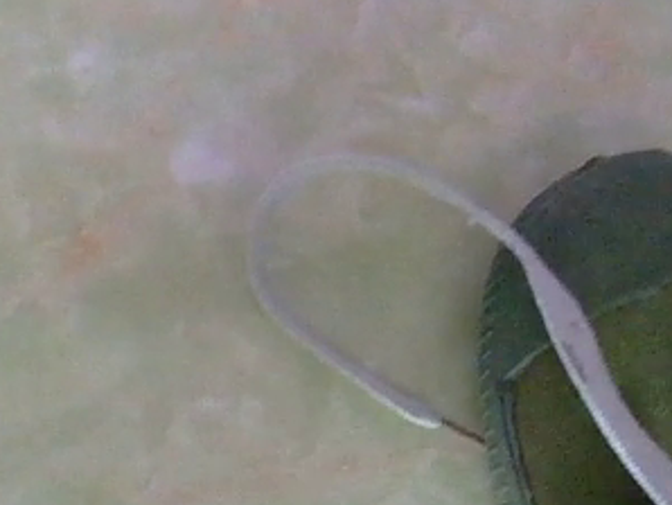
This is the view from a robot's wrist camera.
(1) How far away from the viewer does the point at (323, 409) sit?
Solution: 24.4 cm
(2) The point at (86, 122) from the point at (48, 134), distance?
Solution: 1.2 cm
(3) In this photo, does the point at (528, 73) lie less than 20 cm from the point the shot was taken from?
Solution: nope
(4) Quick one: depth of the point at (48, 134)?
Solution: 25.6 cm
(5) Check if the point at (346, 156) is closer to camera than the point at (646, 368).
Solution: nope
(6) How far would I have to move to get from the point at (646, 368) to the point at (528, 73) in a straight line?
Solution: 10.6 cm
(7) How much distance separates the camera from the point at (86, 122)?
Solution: 25.9 cm
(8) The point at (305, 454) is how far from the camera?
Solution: 24.0 cm
